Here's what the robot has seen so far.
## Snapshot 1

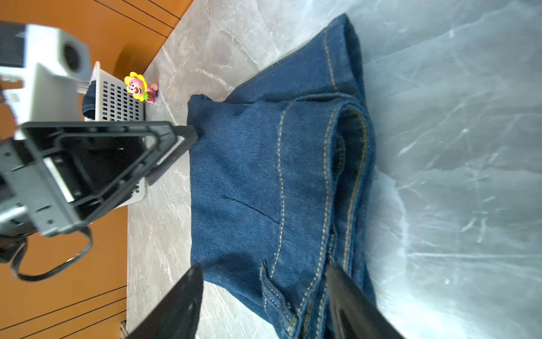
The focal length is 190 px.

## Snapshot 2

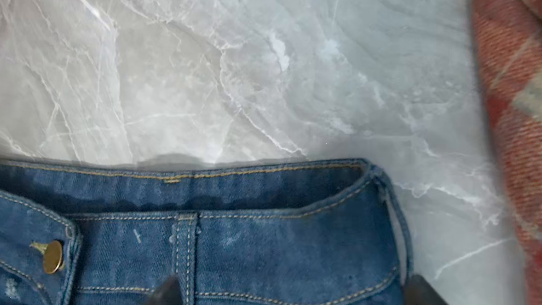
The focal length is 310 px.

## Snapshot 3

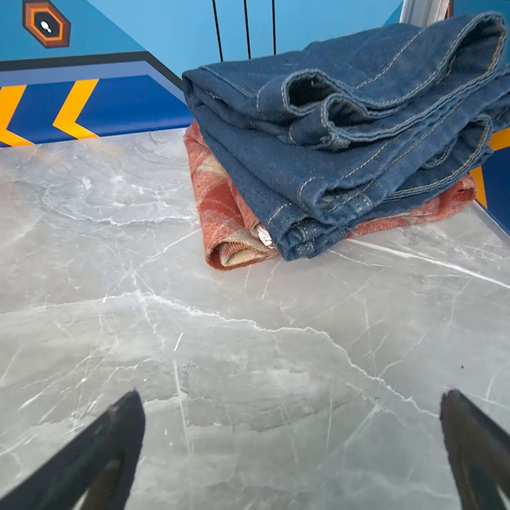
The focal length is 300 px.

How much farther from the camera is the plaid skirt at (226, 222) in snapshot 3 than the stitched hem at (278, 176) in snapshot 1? 94 millimetres
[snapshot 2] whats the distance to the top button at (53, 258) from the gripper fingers Approx. 168 millimetres
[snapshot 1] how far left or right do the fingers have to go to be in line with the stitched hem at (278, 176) Right: 12 millimetres
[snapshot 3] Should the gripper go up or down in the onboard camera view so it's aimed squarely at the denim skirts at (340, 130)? Up
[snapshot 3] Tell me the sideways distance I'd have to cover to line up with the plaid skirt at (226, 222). Left: 48 millimetres
